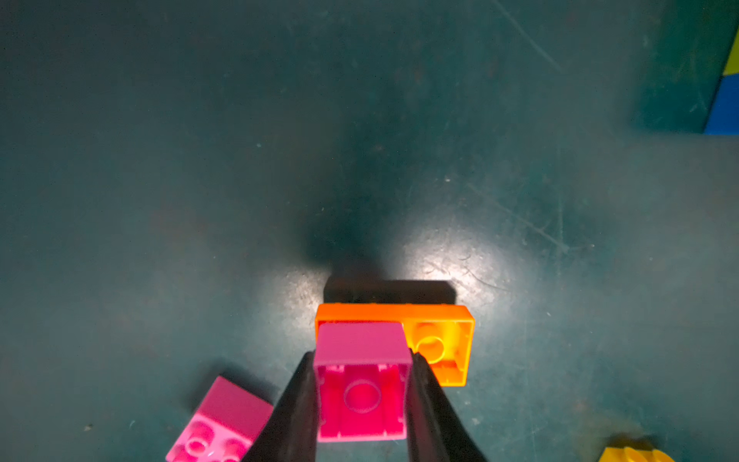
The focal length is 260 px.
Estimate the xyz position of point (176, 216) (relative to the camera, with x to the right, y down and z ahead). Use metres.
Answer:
(-0.075, -0.003, 0.102)

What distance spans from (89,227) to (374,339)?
12.0 centimetres

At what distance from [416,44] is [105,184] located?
0.409 ft

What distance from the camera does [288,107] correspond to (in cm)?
9.1

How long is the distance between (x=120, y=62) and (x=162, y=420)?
152 mm

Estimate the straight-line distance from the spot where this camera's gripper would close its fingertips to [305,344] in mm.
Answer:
36

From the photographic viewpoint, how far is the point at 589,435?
0.133 meters

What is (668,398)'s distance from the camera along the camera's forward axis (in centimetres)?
12.6

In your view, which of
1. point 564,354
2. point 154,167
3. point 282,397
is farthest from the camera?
point 564,354

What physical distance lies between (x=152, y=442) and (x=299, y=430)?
129 mm

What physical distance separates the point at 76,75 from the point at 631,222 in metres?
0.211

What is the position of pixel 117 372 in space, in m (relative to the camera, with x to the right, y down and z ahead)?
(-0.118, 0.067, 0.123)

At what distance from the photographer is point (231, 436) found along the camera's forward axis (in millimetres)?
111

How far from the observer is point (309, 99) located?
0.090 metres

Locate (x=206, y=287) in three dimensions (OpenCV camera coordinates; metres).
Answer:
(-0.068, 0.025, 0.110)

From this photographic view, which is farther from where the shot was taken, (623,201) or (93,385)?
(93,385)

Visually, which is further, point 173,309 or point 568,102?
point 173,309

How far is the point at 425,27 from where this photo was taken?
8.5 centimetres

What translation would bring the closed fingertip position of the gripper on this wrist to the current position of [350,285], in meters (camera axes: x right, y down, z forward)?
(-0.007, -0.026, 0.015)

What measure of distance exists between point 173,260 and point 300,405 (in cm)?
7.9

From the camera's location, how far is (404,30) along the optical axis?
8.5cm

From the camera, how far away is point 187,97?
0.090 meters

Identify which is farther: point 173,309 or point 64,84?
point 173,309

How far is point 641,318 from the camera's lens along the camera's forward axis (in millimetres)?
114

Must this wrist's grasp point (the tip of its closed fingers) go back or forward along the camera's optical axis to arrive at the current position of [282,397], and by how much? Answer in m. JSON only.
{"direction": "back", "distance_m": 0.023}

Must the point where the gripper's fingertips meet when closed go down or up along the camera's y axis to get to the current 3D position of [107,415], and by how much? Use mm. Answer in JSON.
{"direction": "down", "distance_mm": 41}

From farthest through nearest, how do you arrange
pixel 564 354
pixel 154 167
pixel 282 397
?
pixel 564 354
pixel 154 167
pixel 282 397
